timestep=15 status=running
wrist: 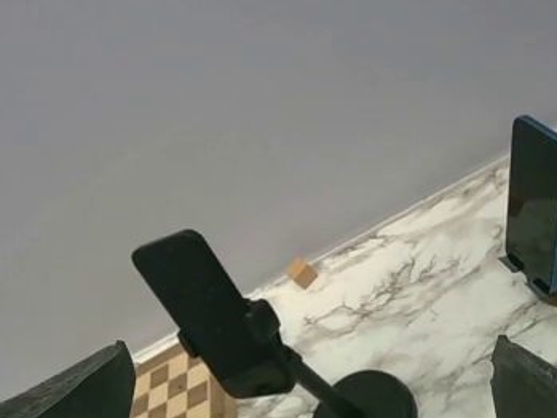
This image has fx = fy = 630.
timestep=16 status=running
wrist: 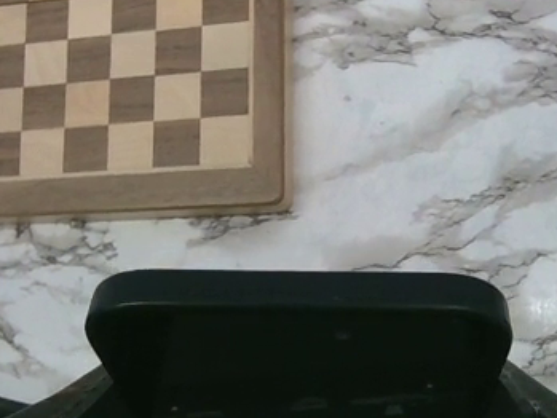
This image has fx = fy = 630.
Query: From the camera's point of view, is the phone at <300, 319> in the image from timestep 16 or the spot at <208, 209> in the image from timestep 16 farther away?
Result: The spot at <208, 209> in the image from timestep 16
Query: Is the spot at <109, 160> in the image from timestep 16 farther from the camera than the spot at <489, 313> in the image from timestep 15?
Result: No
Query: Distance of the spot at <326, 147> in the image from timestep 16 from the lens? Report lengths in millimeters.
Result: 401 millimeters
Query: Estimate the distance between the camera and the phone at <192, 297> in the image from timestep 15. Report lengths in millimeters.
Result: 451 millimeters
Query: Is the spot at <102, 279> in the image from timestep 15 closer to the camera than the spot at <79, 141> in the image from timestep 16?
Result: No
